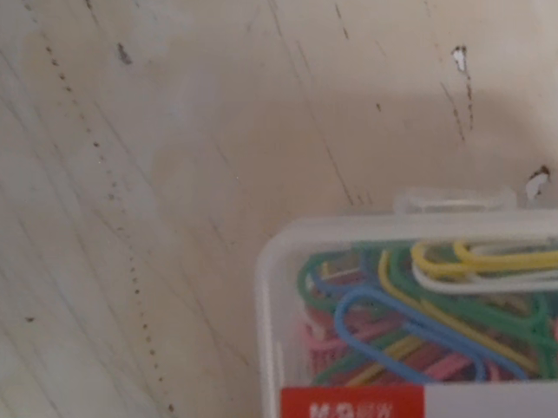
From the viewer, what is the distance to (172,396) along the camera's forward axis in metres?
0.106

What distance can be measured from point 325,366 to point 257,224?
28 mm

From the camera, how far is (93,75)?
100 mm

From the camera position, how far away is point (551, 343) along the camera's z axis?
0.068 m

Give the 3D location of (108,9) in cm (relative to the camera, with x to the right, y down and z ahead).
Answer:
(-2.4, -2.9, 9.7)

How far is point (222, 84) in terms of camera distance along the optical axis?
0.312 ft

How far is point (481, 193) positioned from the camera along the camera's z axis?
0.290ft

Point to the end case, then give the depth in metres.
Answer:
(457, 341), 0.072 metres

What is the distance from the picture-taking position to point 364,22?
88mm

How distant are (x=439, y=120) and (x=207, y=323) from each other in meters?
0.048

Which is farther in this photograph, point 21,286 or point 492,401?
point 21,286

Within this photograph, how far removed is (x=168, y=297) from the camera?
4.05 inches

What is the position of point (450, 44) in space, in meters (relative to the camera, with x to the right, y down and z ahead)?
(0.026, -0.024, 0.086)

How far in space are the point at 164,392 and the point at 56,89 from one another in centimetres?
4.8

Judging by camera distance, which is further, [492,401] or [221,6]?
[221,6]

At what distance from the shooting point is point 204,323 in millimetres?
102
